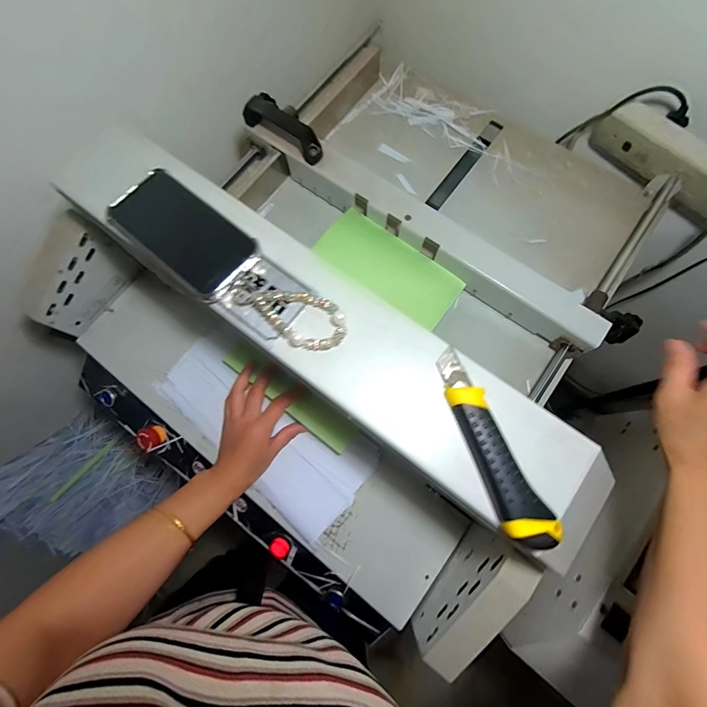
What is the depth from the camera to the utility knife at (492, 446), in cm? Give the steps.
Opposite edges: (437, 359), (549, 550)
Physical span across the line of sight ≈ 17.6 cm
Apparent span = √((549 - 437)² + (550 - 359)²) = 221 px
Focal length ≈ 350 px
Depth = focal length × physical span / apparent span = 350 × 17.6 / 221 = 27.9 cm
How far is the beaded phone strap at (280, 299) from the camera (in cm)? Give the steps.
Opposite edges: (232, 284), (343, 340)
Physical span across the line of sight ≈ 11.2 cm
Apparent span = √((343 - 232)² + (340 - 284)²) = 124 px
Depth = focal length × physical span / apparent span = 350 × 11.2 / 124 = 31.6 cm
